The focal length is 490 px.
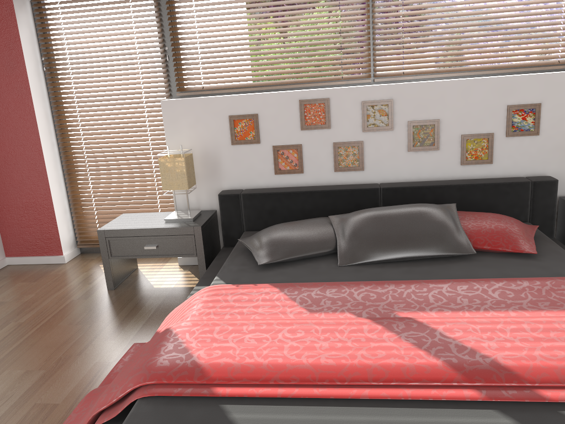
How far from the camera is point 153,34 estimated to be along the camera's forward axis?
11.6 ft

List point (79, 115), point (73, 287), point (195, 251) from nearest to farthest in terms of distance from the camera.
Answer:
point (195, 251) < point (73, 287) < point (79, 115)

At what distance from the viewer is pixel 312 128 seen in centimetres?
327

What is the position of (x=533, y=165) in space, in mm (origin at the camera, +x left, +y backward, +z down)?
(-1630, -3173, -302)

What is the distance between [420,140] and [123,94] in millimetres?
2173

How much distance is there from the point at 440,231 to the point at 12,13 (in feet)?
10.5

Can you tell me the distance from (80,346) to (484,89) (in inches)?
111

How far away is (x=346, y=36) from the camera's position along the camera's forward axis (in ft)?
11.0

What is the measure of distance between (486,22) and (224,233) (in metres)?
2.25

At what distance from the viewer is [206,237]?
3.20 metres

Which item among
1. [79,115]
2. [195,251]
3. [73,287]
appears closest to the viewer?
[195,251]

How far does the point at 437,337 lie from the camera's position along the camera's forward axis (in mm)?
1728

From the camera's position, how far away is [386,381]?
5.01 ft

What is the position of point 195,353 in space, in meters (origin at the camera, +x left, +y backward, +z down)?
(0.31, -1.74, 0.50)

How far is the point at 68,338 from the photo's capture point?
8.75 feet

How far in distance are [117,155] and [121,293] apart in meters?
1.15

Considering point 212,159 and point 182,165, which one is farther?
point 212,159

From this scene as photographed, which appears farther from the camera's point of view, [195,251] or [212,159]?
[212,159]

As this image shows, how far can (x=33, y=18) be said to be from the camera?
3610mm

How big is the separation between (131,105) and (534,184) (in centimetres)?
287

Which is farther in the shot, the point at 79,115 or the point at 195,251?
the point at 79,115

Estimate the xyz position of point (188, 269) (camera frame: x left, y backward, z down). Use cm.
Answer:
(68, -355, 42)

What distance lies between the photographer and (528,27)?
129 inches
